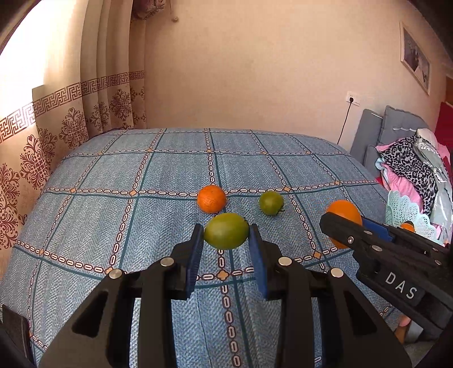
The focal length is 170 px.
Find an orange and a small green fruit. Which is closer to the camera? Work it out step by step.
Orange: at (343, 212), depth ≈ 12.2 cm
Small green fruit: at (271, 202), depth ≈ 23.4 cm
Comparison: 12.2 < 23.4
Closer: orange
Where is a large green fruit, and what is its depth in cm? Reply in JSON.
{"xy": [226, 231], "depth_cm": 11.3}
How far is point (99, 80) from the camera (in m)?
0.421
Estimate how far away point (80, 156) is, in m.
0.307
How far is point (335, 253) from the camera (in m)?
0.195
